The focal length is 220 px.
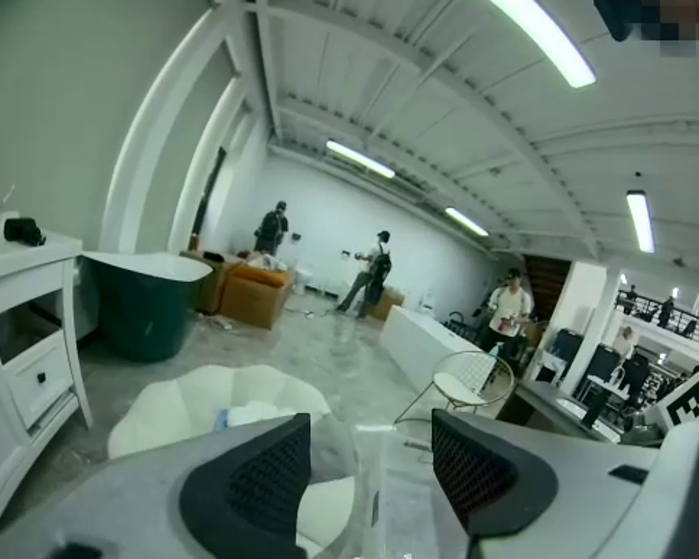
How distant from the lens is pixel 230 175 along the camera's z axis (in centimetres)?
280.5

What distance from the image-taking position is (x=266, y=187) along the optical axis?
4.22 meters

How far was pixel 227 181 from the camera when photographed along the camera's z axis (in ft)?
9.21

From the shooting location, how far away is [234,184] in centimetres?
299.4

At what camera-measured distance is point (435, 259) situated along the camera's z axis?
17.084 feet

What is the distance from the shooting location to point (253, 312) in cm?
217.5

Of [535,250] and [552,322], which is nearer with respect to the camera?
[552,322]

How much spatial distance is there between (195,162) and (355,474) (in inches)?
114.81

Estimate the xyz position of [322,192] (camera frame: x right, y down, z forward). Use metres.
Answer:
(-0.567, -1.813, 4.472)

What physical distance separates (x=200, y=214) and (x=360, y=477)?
3429mm

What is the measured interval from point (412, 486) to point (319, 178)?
16.066 feet

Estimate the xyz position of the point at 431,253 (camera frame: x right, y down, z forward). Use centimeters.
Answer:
(199.5, -67.0, 516.3)

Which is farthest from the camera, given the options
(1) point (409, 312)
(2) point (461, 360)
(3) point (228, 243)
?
(3) point (228, 243)

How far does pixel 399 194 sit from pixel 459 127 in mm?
2230

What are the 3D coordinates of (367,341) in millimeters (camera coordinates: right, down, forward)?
(244, 855, 2910)

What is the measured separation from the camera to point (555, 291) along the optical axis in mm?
3880

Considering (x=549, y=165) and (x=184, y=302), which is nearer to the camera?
(x=184, y=302)

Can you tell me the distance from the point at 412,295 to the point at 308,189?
3.39 m

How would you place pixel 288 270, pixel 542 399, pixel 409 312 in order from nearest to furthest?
pixel 542 399 → pixel 288 270 → pixel 409 312

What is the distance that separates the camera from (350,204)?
182.05 inches

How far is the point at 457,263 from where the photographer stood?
5.35m

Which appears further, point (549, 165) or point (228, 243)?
point (228, 243)

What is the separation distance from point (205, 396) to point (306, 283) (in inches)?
144.66
